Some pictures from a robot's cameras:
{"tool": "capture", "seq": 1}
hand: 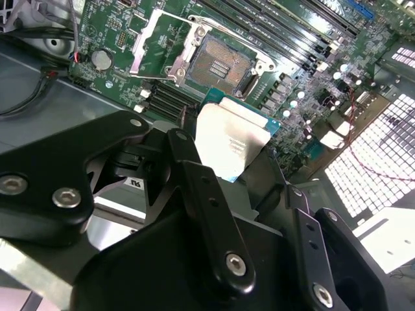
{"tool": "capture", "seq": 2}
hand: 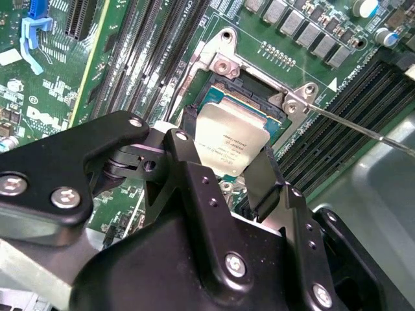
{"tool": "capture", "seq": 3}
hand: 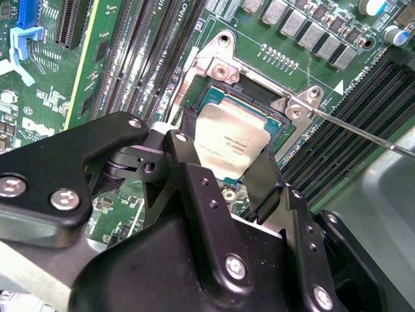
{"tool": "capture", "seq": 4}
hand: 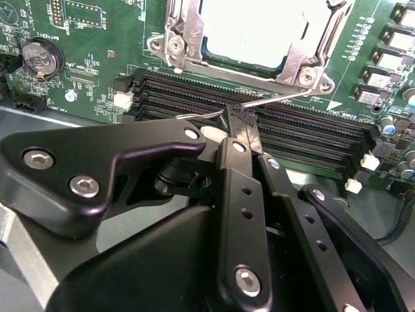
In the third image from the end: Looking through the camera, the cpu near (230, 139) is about 15.1 cm away.
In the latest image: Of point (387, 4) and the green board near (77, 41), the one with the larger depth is the green board near (77, 41).
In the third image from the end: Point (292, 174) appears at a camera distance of 18.0 cm.
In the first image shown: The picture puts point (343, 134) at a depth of 28.9 cm.
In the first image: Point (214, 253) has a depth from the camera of 6.4 cm.
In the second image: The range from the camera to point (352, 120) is 15.4 cm.
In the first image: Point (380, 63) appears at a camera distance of 27.1 cm.
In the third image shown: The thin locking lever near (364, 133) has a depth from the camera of 14.4 cm.
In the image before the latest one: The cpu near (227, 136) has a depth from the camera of 14.7 cm.
